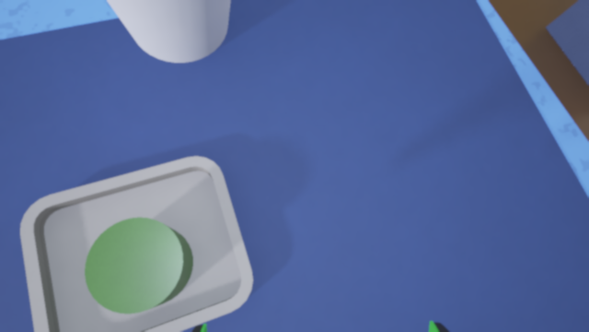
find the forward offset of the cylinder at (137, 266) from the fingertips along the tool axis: 1.0 inches.
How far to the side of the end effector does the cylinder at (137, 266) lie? Left by 3.0 inches.
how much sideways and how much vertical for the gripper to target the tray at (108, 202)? Left by 4.3 inches, up by 1.1 inches.
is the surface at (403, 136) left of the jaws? No.
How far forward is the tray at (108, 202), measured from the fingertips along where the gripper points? 2.6 inches.
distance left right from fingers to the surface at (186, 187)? Left by 2.7 inches.
